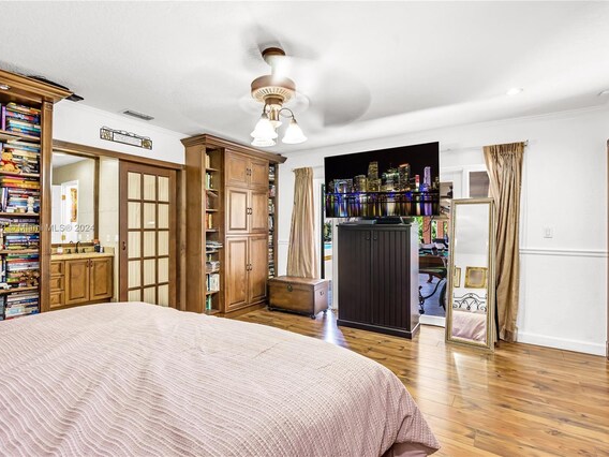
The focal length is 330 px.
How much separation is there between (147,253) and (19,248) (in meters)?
1.45

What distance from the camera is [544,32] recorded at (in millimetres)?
1968

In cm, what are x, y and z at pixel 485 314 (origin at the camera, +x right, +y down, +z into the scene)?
(185, 88, 342)

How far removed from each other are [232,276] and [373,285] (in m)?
1.84

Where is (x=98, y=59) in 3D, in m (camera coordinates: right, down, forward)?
(-1.43, -1.17, 2.27)

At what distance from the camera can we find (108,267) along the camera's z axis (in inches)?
173

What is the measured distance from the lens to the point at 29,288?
253 centimetres

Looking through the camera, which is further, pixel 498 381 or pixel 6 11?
pixel 498 381

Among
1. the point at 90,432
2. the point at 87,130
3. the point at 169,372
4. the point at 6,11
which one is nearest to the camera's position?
the point at 90,432

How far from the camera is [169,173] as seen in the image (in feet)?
13.6

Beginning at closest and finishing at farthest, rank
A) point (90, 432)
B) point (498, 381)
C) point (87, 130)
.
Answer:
point (90, 432) < point (498, 381) < point (87, 130)

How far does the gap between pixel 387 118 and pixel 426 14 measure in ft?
5.64

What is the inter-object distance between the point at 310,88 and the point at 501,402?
2696 millimetres

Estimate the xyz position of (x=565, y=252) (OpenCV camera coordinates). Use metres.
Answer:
(2.59, 0.24, 3.32)

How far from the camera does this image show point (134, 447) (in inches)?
29.2

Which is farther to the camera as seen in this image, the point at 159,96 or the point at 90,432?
the point at 159,96

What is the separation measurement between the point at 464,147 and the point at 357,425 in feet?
11.6

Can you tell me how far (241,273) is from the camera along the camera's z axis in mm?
4520

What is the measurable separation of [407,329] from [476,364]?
0.75m

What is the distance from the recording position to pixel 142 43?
2068 mm

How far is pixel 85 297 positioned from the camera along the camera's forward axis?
4.26 m

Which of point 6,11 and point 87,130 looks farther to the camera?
point 87,130

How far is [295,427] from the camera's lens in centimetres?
88
